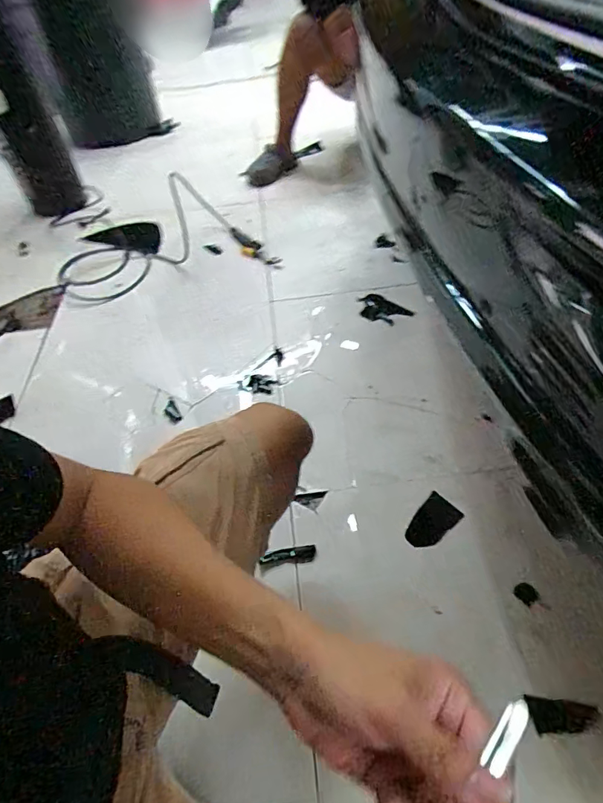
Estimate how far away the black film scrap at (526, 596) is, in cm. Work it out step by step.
Edge pixels: (517, 584), (536, 603)
Real size: about 4.1 cm
Size in the image = sqrt((536 - 517)^2 + (603 - 584)^2) = 27 px
Focal length: about 460 px
Depth = focal length * real size / size in the image = 460 * 4.1 / 27 = 69.9 cm
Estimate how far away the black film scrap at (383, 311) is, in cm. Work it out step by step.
Edge pixels: (362, 297), (411, 317)
Real size: about 13.5 cm
Size in the image = sqrt((411 - 362)^2 + (317 - 297)^2) = 53 px
Depth = focal length * real size / size in the image = 460 * 13.5 / 53 = 117.2 cm
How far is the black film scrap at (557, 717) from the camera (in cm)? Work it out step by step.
Edge pixels: (527, 709), (601, 718)
Real size: about 9.7 cm
Size in the image = sqrt((601 - 527)^2 + (718 - 709)^2) = 75 px
Depth = focal length * real size / size in the image = 460 * 9.7 / 75 = 59.5 cm
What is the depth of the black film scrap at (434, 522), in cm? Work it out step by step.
Edge pixels: (449, 502), (413, 547)
Real size: about 10.0 cm
Size in the image = sqrt((449 - 413)^2 + (547 - 502)^2) = 58 px
Depth = focal length * real size / size in the image = 460 * 10.0 / 58 = 79.3 cm
